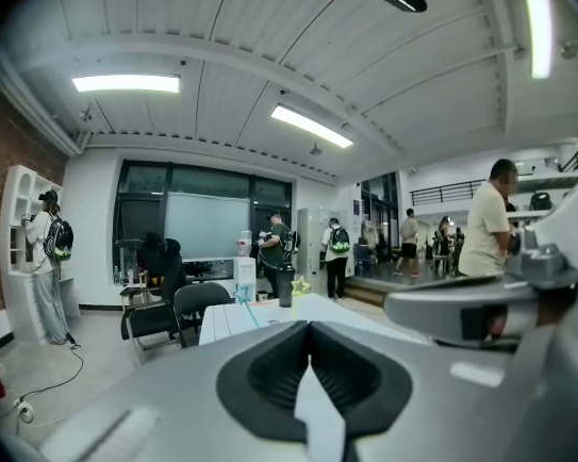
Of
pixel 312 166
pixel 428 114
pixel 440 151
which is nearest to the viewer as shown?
pixel 428 114

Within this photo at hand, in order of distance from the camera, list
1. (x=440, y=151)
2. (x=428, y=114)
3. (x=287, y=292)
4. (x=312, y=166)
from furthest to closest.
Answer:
1. (x=312, y=166)
2. (x=440, y=151)
3. (x=428, y=114)
4. (x=287, y=292)

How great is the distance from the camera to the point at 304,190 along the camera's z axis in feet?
12.440

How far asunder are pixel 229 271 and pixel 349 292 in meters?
2.543

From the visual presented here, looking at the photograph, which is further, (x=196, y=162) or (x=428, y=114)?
(x=196, y=162)

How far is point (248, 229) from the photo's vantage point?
135.66 inches

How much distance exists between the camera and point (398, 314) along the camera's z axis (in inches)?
3.54

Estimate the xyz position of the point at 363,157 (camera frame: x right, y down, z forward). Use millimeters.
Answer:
(1550, -1606, 3056)

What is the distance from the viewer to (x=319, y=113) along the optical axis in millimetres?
1993

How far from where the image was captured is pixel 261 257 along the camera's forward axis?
2711 mm

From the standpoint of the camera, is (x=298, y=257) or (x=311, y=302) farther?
(x=298, y=257)

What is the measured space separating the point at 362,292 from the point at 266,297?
1.864 m

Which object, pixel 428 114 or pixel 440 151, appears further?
pixel 440 151

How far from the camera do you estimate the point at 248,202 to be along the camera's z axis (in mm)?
3502

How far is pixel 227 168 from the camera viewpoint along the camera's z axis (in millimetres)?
3189

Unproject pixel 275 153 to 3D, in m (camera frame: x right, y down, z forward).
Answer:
(-0.306, -1.608, 3.205)

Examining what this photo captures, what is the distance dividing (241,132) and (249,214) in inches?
64.35

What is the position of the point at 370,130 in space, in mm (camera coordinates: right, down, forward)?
(1173, -1521, 2001)

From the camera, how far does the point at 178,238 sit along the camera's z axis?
9.083ft

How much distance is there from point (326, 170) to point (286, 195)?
1.188 m

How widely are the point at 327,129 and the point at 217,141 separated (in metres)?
1.993

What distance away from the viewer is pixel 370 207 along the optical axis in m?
4.924

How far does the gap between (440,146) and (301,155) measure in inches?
106.51
